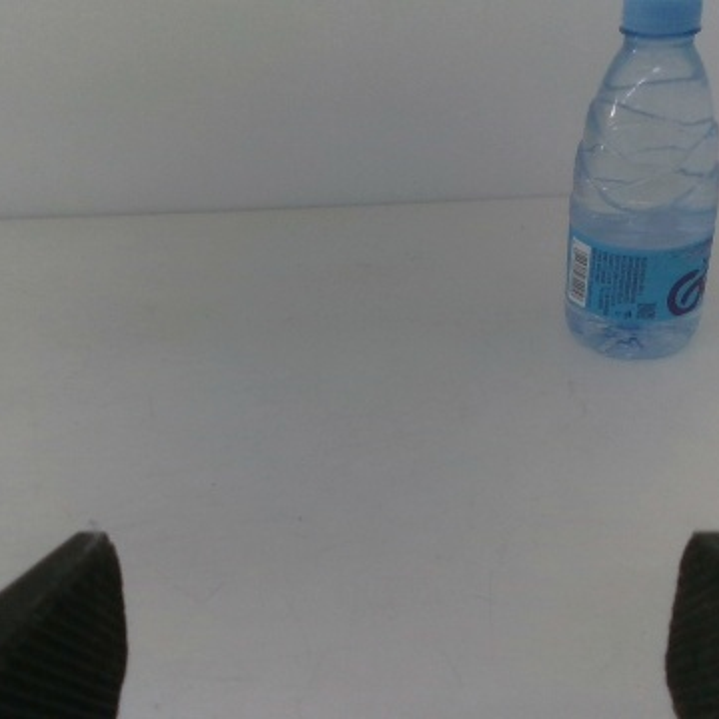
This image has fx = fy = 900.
On which side, left or right, of the fingers is the bottle?
Easy: right.
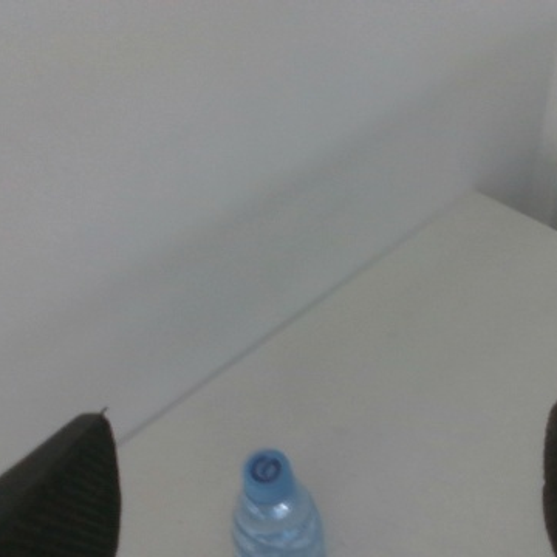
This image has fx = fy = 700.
On which side, left or right, of the fingers is the bottle?
Easy: left.
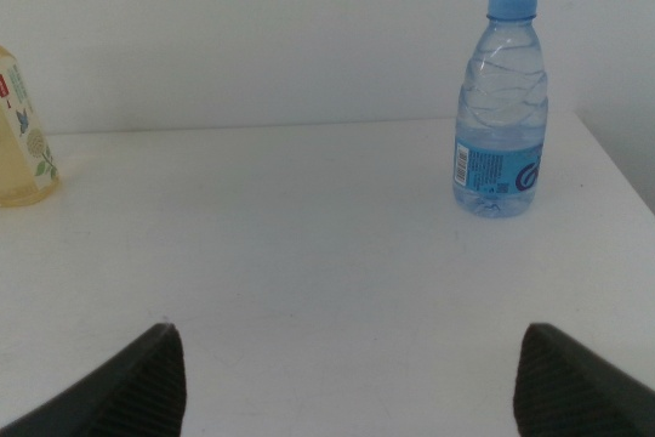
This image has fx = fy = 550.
On which side, left or right, of the fingers is the bottle seen at [503, 95]?
Easy: right.
